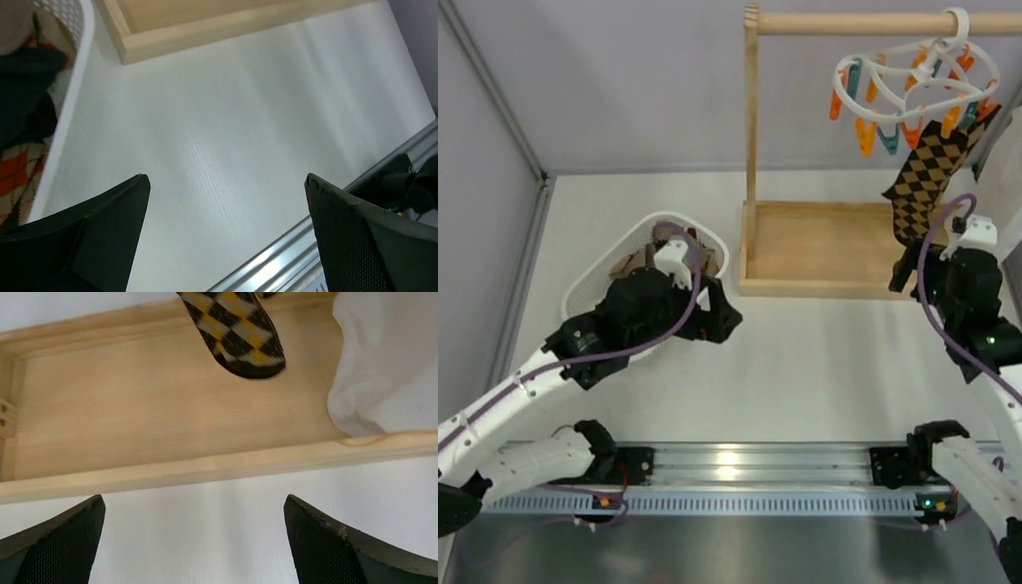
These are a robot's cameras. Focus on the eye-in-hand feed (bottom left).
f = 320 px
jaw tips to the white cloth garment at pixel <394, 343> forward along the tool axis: 194 millimeters
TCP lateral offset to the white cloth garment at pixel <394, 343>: 189 millimeters right
